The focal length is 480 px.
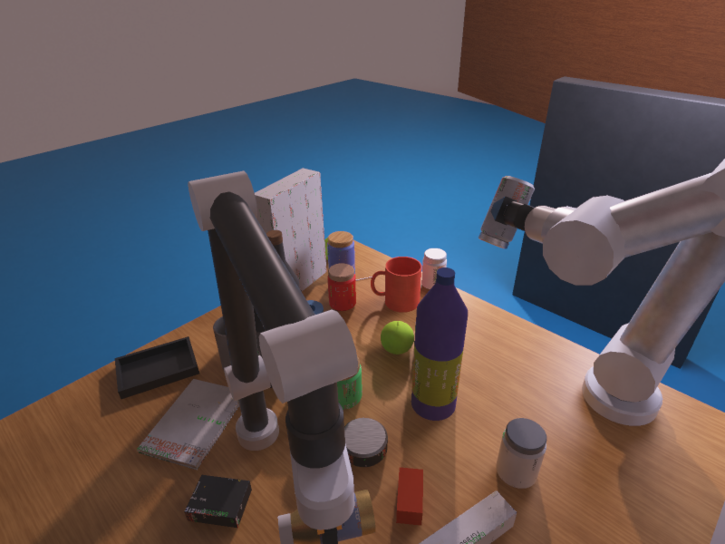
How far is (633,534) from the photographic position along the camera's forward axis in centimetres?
73.8

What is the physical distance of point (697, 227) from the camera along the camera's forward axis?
0.673 metres

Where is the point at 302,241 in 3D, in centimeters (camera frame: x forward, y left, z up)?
(121.8, 15.2, 7.7)

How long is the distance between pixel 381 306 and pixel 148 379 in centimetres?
56.1

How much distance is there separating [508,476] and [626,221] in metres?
0.443

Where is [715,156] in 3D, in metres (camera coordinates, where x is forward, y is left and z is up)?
(1.624, -1.189, 0.389)

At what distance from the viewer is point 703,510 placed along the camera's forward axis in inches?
30.20

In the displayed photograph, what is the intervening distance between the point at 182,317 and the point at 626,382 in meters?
2.004

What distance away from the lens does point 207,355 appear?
1.082m

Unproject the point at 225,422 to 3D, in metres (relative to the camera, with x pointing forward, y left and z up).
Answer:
(0.917, 0.261, -0.287)

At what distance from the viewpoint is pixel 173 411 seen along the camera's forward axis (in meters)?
0.936

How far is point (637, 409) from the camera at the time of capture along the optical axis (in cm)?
89.4

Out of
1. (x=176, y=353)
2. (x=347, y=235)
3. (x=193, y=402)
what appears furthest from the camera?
(x=347, y=235)

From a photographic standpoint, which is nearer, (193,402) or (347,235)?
(193,402)

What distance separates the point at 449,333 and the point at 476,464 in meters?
0.244

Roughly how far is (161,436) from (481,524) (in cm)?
57.7

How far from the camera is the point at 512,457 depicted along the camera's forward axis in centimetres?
76.8

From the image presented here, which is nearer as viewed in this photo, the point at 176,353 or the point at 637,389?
the point at 637,389

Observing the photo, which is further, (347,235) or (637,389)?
(347,235)

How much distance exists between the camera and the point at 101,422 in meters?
0.932

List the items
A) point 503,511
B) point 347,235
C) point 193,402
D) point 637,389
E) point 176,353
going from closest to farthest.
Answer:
point 503,511 < point 637,389 < point 193,402 < point 176,353 < point 347,235

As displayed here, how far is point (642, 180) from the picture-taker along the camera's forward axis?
1.812 metres

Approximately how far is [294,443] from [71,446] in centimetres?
68.4
